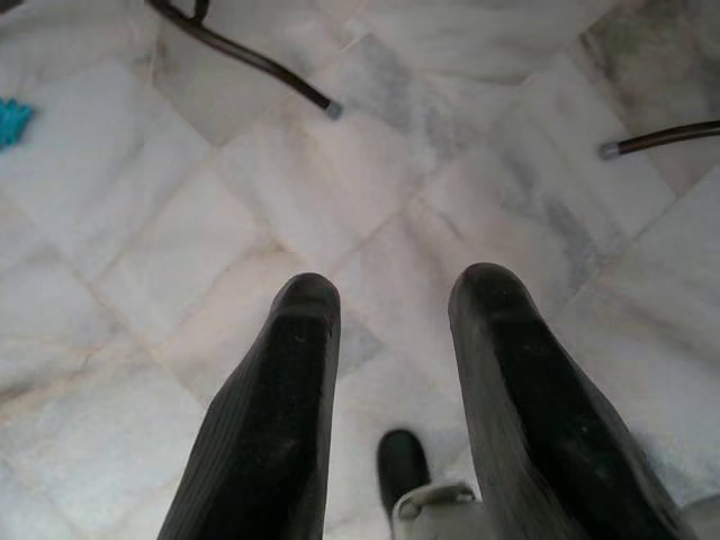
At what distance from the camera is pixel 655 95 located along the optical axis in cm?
82.5

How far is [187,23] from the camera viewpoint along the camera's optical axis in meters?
0.605

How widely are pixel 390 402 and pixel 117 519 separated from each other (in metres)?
0.409

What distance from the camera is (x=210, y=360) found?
659mm

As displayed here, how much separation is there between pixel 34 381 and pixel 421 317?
0.572 meters

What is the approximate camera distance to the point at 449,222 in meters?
0.707

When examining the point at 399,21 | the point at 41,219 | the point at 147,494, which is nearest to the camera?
the point at 147,494

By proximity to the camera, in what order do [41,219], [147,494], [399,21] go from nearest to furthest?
[147,494] → [41,219] → [399,21]

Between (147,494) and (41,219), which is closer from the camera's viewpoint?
(147,494)

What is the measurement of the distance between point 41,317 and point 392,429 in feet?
1.791

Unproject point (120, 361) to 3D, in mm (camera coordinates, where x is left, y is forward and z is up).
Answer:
(359, 659, -129)

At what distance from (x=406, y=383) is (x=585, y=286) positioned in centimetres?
30.9

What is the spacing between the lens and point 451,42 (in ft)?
2.639

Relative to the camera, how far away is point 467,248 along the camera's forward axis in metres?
0.698

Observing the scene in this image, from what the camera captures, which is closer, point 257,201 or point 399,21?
point 257,201

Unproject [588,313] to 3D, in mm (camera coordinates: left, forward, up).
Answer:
(-333, 678, -60)

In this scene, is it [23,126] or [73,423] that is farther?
[23,126]

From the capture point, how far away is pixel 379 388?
65.3cm

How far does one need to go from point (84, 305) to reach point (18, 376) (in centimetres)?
13.3

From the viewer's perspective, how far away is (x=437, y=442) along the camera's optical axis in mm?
638

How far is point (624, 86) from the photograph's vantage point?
825mm

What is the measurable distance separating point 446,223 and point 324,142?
0.771 feet

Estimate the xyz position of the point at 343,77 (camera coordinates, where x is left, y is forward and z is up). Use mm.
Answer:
(38, 763, 331)
